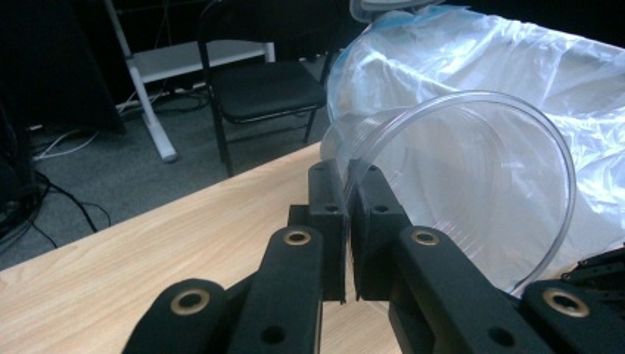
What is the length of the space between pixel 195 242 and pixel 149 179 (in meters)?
1.19

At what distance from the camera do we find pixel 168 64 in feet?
5.49

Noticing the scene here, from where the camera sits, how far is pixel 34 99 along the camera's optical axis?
1492mm

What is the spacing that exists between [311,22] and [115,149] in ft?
4.10

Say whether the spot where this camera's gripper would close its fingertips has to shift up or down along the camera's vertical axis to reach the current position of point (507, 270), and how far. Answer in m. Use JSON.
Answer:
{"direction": "down", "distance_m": 0.047}

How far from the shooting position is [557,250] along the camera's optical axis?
175 mm

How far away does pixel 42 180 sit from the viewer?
1397 millimetres

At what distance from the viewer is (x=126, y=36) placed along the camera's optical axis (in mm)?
1579

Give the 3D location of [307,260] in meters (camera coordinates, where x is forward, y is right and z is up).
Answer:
(0.066, -0.001, -0.017)

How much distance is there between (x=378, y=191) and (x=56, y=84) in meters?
1.77

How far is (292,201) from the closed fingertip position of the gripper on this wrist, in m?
0.36

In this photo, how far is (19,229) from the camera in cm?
122.4

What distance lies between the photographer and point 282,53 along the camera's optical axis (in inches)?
85.93

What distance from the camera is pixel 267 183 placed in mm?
498

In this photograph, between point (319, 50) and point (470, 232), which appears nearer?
point (470, 232)

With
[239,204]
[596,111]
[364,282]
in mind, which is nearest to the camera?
[364,282]

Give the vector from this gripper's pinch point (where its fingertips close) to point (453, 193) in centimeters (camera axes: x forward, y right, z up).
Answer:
(8.5, 7.8, -0.3)

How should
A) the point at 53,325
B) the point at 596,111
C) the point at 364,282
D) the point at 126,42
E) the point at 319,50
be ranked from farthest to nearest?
the point at 319,50, the point at 126,42, the point at 53,325, the point at 596,111, the point at 364,282

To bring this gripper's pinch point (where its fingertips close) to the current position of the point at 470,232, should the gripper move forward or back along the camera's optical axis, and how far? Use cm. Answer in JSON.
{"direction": "forward", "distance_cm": 8.0}

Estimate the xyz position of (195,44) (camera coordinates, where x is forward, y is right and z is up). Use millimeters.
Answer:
(1701, -627, 707)

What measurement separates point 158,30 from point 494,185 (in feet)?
6.17

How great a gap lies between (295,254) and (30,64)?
181.9 cm

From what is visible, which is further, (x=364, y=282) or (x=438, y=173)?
(x=438, y=173)

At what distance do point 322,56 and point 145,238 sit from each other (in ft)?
7.72

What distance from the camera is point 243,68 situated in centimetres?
126.8

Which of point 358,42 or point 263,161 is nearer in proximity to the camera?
point 358,42

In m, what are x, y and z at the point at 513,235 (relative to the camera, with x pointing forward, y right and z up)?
(0.186, 0.118, -0.034)
